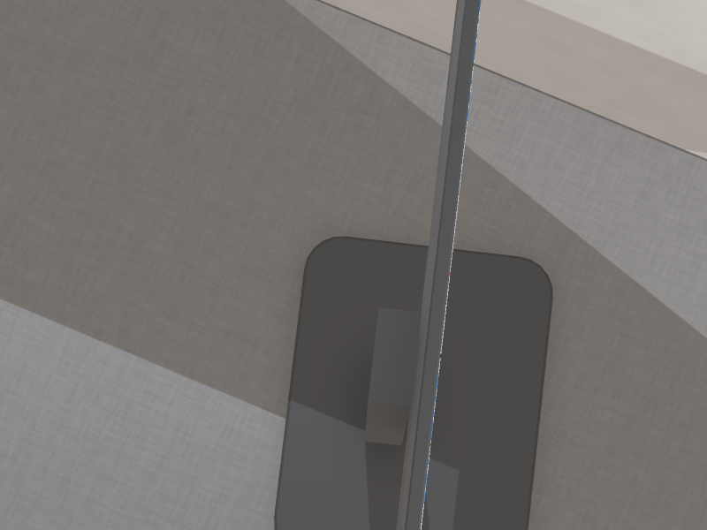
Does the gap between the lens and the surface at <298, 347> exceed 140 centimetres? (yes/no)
Yes.
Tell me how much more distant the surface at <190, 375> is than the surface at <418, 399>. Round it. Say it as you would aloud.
Forty-five centimetres.
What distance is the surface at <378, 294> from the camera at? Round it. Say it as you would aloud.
One hundred ninety centimetres.
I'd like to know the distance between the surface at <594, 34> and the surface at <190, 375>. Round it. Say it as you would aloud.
Fifty-four centimetres.
